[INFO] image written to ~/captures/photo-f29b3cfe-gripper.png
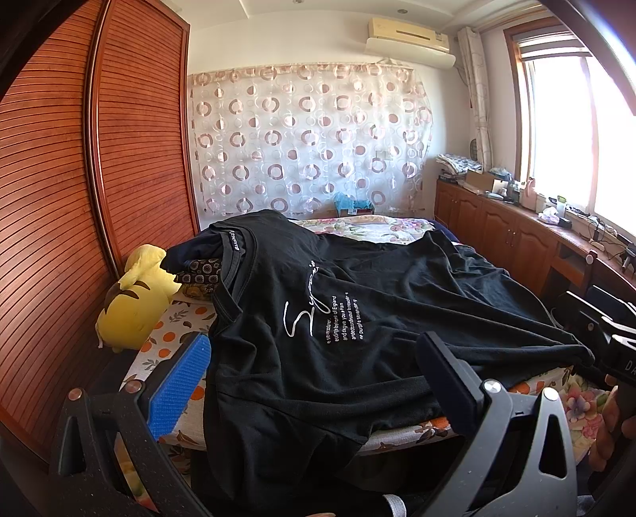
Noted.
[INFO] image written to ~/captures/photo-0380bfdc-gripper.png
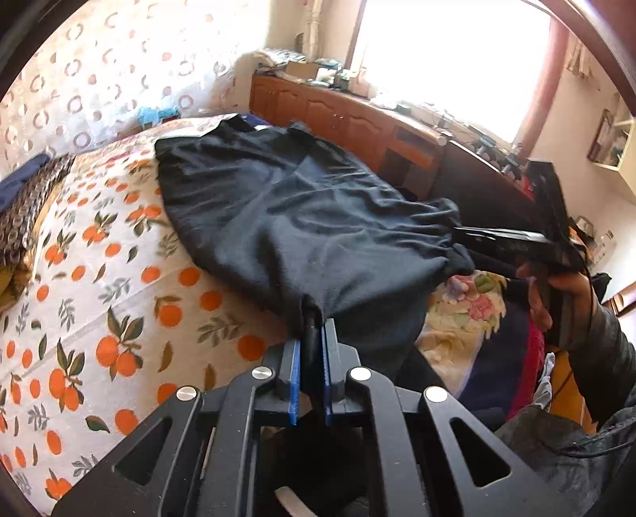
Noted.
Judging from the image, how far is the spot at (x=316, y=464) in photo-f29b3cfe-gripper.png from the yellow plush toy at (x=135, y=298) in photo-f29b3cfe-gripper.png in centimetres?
60.3
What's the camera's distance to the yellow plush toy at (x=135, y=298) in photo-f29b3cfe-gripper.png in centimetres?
53.0
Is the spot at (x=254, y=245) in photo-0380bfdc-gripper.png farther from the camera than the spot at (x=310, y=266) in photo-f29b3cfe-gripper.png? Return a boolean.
false
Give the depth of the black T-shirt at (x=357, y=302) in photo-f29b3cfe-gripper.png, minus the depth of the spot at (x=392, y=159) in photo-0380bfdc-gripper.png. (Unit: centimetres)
-97.2
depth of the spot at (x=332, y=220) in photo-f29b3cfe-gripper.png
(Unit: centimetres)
151.9
